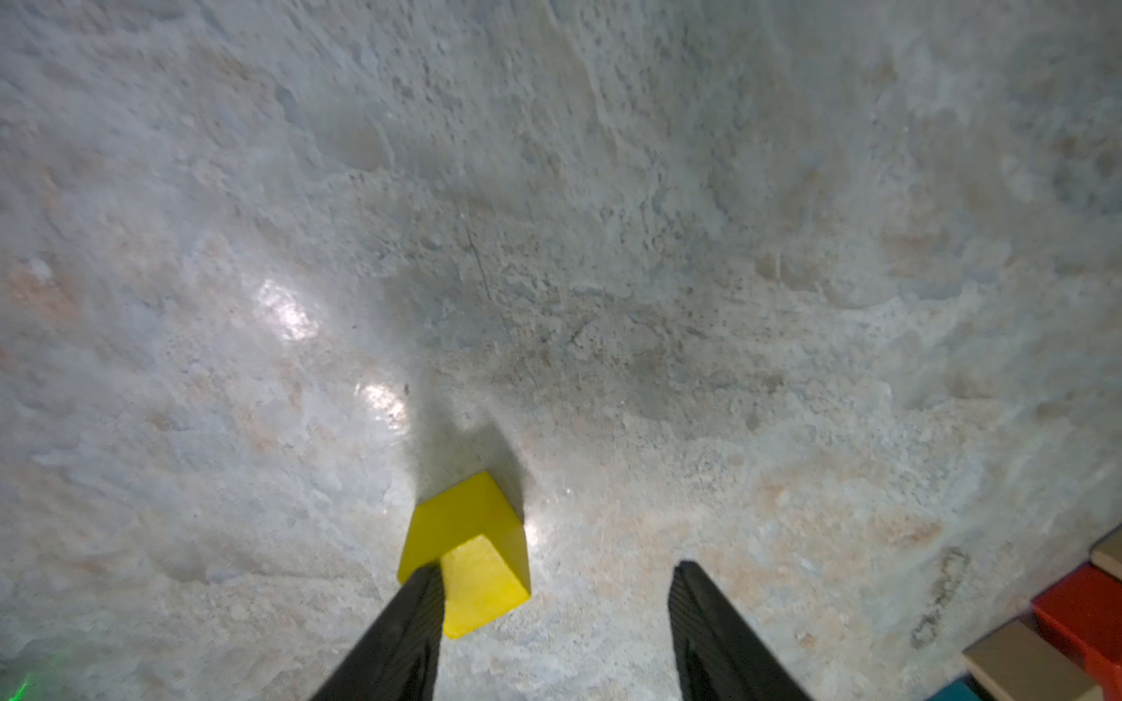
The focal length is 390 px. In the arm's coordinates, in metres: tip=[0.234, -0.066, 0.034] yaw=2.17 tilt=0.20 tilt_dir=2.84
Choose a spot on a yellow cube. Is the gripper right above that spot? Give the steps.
Yellow cube: pixel (468, 548)
Where the gripper would land: (540, 503)
Gap right in the image ≈ -0.019 m
Gap up in the image ≈ 0.009 m, ignoring height (the point only appears below the landing spot because of the viewpoint)
Image right, in the arm's axes = (cos(yaw), sin(yaw)) = (cos(2.17), sin(2.17)) = (-0.564, 0.826)
Image up, in the arm's axes = (-sin(yaw), cos(yaw)) = (-0.826, -0.564)
Move = gap right · image right + gap up · image up = -0.019 · (-0.564, 0.826) + 0.009 · (-0.826, -0.564) = (0.003, -0.021) m
Goal = tip + move = (0.234, -0.066) + (0.003, -0.021) = (0.237, -0.087) m
Length of the move = √(0.003² + (-0.021)²) = 0.021 m
Lined up (within 0.02 m)? 0.021 ≥ 0.02, so no
